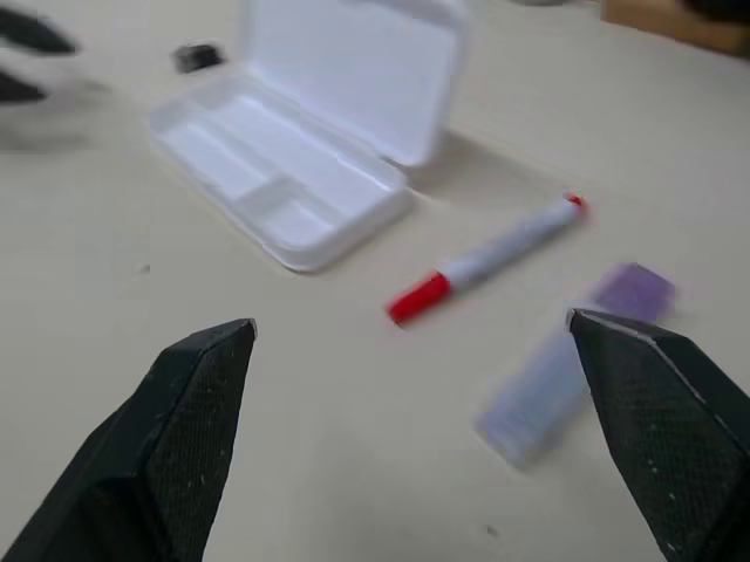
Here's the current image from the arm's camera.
The real width of the red marker seen at (481, 264) is roughly 1.5 centimeters.
The camera is separated from the red marker seen at (481, 264) by 23.4 centimeters.
